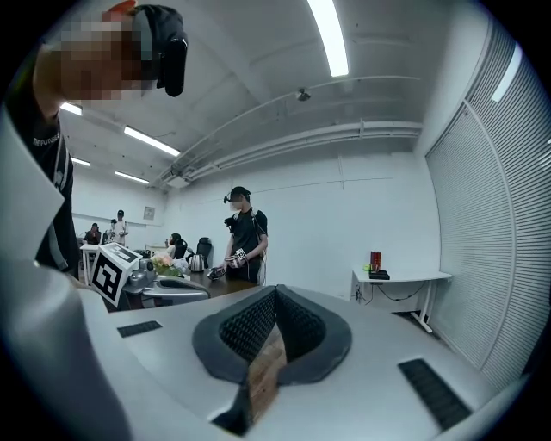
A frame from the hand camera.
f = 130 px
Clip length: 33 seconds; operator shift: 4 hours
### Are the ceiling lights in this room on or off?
The ceiling lights are on.

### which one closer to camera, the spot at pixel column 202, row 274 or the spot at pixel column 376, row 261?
The spot at pixel column 202, row 274

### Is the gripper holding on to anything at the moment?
There is something flat and brown with a wood-like look between its black jaws, but it isn't clear whether they are gripping it.

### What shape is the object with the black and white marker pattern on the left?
Like a cube

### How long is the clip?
The clip is 33 seconds long.

